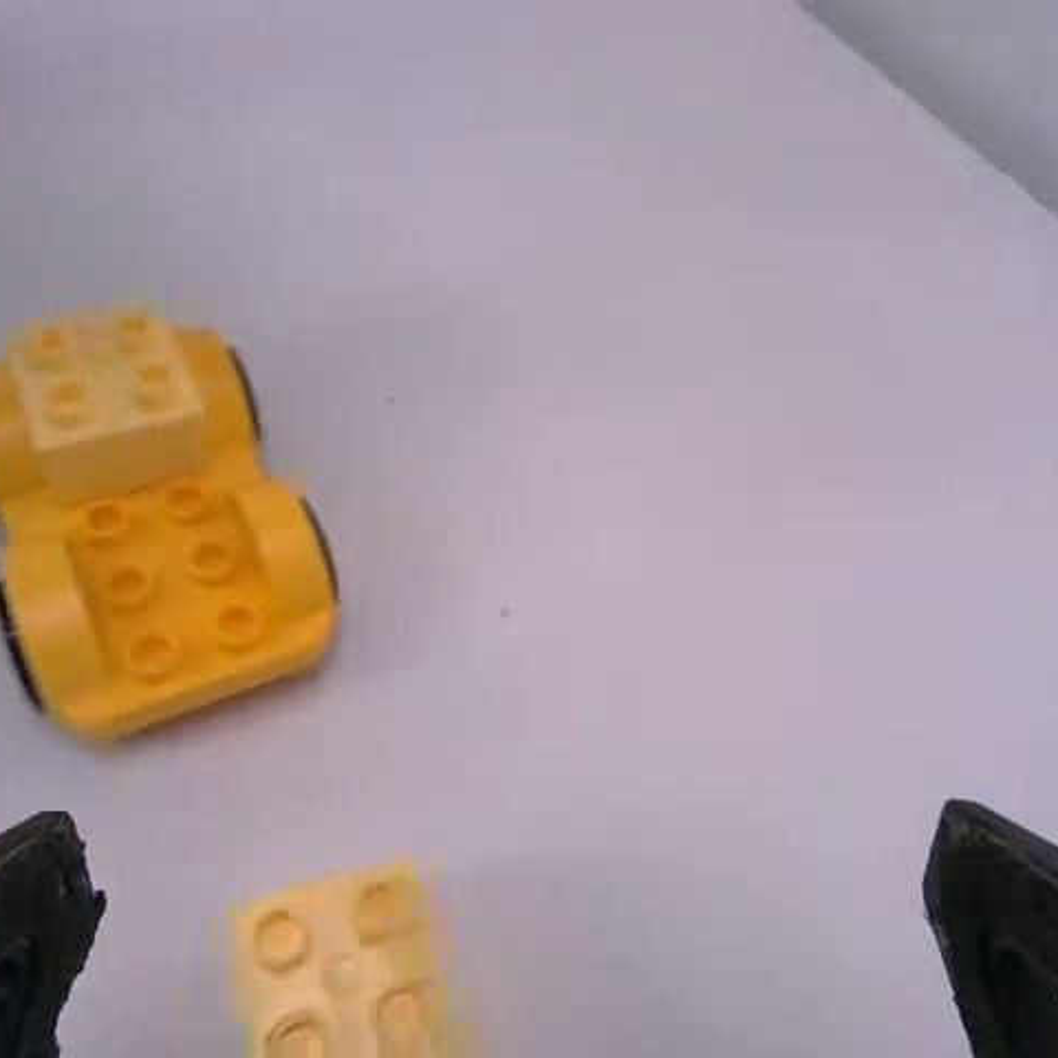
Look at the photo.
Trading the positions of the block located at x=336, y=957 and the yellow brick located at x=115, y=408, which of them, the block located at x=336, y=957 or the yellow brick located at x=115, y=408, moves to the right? the yellow brick
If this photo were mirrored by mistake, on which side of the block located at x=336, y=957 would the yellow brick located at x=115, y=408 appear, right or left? right
